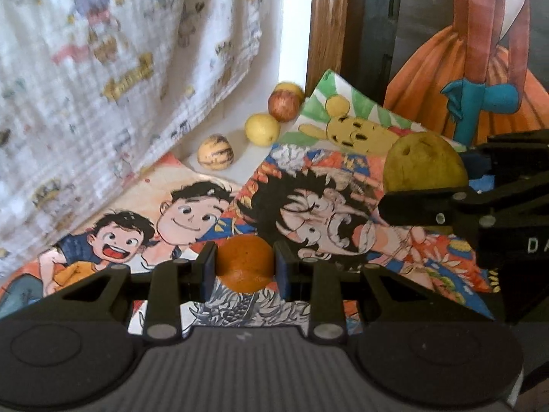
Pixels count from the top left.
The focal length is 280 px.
Does a 3 cm opening suffice to grasp the yellow fruit located at 262,129 across its width?
A. Yes
B. No
B. No
For this image, determine the depth of the yellow fruit located at 262,129.
A. 26.5 cm
B. 45.9 cm
C. 79.2 cm
B. 45.9 cm
How far away does the cloth located at 90,37 sit from the point where this was shot?
A. 21.0 cm
B. 45.3 cm
A. 21.0 cm
